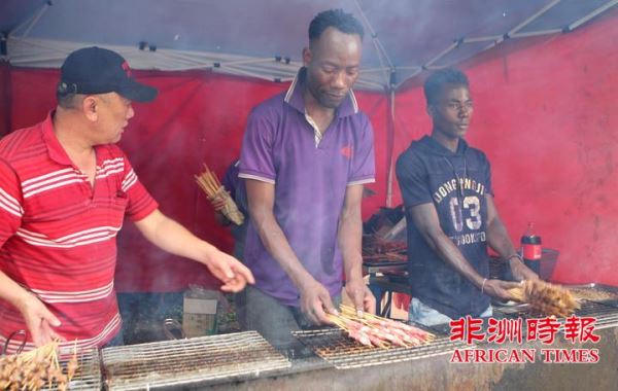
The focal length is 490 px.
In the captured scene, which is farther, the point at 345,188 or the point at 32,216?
the point at 345,188

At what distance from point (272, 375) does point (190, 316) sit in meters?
3.68

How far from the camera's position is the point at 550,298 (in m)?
2.41

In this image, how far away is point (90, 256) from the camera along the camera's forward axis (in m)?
2.04

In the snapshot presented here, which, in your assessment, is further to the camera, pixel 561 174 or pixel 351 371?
pixel 561 174

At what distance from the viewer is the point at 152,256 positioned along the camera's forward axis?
17.9ft

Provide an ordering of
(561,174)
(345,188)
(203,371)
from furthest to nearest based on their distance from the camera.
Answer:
(561,174), (345,188), (203,371)

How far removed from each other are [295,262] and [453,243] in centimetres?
113

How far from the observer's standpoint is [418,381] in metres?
1.87

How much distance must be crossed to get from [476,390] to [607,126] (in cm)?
317

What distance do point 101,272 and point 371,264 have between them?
2707 mm

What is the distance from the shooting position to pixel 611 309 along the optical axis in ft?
8.54

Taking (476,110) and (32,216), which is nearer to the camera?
(32,216)

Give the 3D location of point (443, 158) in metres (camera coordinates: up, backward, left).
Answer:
(0.23, -3.07, -0.85)

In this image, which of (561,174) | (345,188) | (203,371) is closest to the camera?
(203,371)

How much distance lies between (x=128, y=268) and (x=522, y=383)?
169 inches

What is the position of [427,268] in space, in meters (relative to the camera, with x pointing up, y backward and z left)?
(-0.45, -3.03, -0.74)

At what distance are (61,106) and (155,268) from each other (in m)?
3.72

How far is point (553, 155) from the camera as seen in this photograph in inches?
182

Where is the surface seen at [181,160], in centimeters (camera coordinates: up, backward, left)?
(39, -541, 141)

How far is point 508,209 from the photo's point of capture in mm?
5004

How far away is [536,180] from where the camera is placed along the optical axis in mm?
4781

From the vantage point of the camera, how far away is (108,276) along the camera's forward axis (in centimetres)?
216
